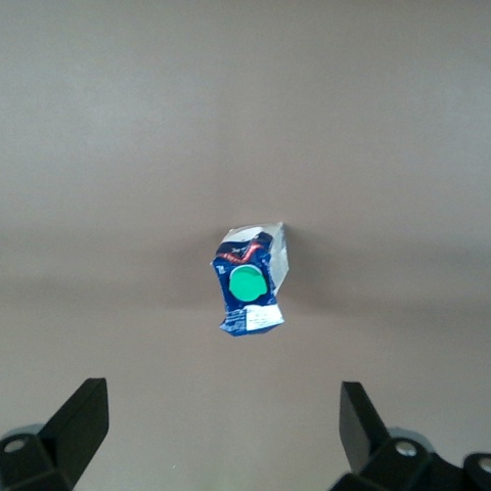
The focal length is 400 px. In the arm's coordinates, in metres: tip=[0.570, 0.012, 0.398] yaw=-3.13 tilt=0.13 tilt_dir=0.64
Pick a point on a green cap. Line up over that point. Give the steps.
Green cap: at (248, 283)
Where the gripper would land: (265, 263)
Gap right in the picture ~ -0.016 m
Gap up in the picture ~ -0.019 m
Picture right, in the arm's axes = (cos(yaw), sin(yaw)) = (cos(-3.13), sin(-3.13)) = (-1.000, -0.012)
Picture up, in the arm's axes = (-sin(yaw), cos(yaw)) = (0.012, -1.000)
Move = gap right * picture right + gap up * picture up = -0.016 * (-1.000, -0.012) + (-0.019) * (0.012, -1.000) = (0.016, 0.019) m
Target = tip + move = (0.570, 0.012) + (0.016, 0.019) = (0.586, 0.031) m
Length of the move = sqrt(0.016**2 + 0.019**2) = 0.025 m
Lined up already (within 0.02 m)? 0.025 >= 0.02, so no
